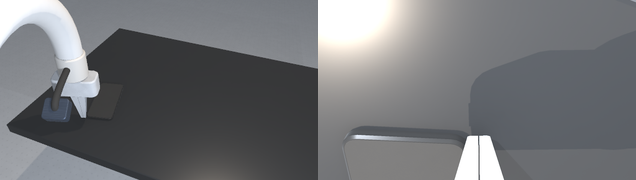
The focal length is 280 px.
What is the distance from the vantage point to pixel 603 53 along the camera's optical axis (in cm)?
13.6

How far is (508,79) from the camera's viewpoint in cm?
14.3

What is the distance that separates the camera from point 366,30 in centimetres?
12.9

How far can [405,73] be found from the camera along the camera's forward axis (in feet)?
0.46

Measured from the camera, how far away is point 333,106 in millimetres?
150

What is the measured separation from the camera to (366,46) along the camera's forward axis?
0.437 ft

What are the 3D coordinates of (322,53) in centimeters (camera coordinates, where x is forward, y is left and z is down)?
(13.5, 7.4, -1.7)

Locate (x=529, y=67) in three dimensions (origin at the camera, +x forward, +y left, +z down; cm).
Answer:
(13.9, -2.6, -1.1)

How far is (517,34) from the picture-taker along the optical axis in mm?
131

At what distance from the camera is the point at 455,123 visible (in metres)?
0.16

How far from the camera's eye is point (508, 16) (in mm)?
126

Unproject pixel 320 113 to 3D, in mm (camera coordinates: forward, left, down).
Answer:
(153, 85, 13)
